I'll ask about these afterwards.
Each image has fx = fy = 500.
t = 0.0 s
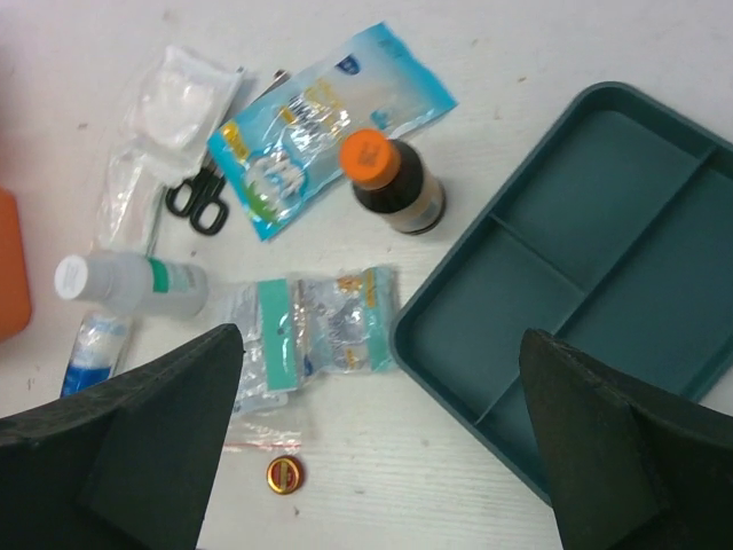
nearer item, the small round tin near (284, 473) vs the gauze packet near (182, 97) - The small round tin.
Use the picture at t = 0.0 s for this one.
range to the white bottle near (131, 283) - 13.1 inches.
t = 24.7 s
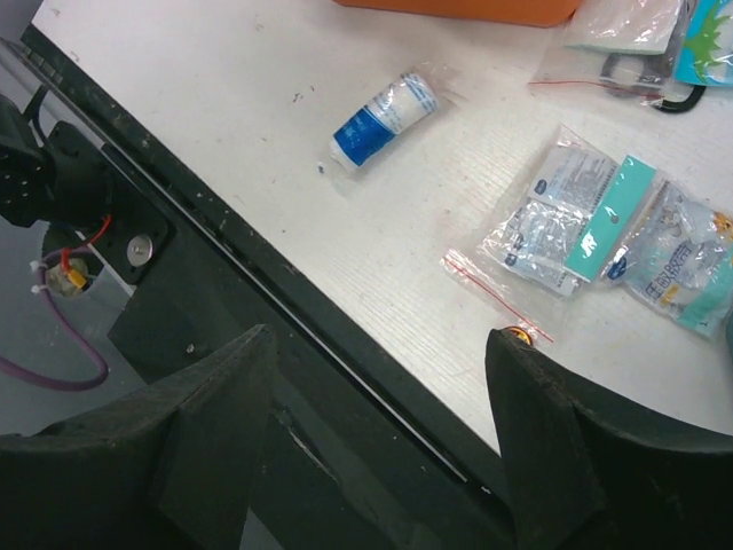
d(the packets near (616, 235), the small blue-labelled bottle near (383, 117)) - 6.9 inches.
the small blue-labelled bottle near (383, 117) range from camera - 14.0 inches.
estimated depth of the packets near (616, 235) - 11.4 inches.
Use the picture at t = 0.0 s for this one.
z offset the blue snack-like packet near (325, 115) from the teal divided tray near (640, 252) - 2.4 inches.
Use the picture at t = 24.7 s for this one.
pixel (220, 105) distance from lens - 17.8 inches.
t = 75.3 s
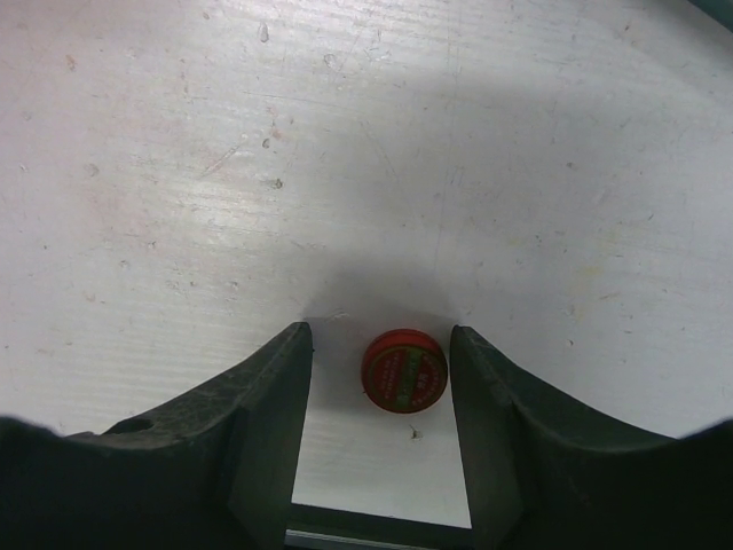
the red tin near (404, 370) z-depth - 5.7 inches.
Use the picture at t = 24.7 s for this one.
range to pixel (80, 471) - 2.2 inches.
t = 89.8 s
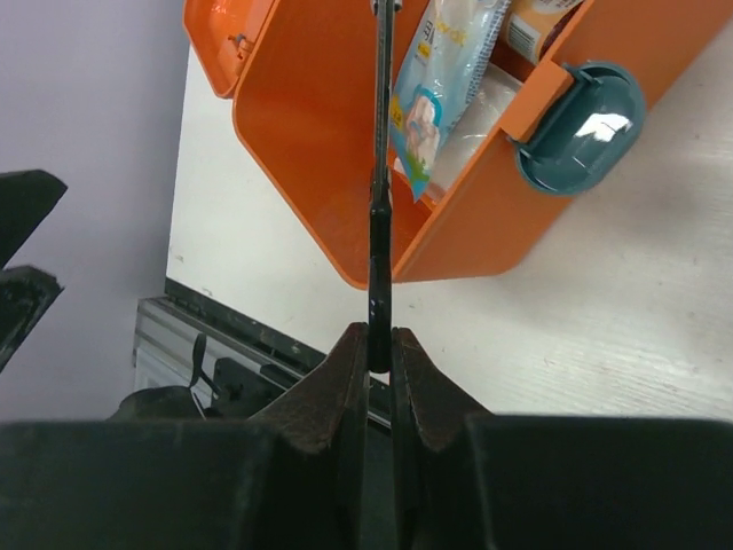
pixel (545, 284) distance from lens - 11.5 inches.
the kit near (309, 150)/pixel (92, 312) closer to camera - The kit near (309, 150).
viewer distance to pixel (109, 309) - 24.4 inches.
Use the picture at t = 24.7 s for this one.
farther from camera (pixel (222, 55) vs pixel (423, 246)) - Pixel (222, 55).
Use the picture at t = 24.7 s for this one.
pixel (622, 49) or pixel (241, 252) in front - Pixel (622, 49).
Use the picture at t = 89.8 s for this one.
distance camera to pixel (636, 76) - 8.3 inches.
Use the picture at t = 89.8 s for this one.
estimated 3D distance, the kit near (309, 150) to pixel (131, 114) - 14.9 inches.
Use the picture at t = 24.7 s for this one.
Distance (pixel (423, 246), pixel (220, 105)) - 9.2 inches.
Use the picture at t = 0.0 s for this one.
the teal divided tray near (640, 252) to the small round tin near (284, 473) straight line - 10.8 inches.
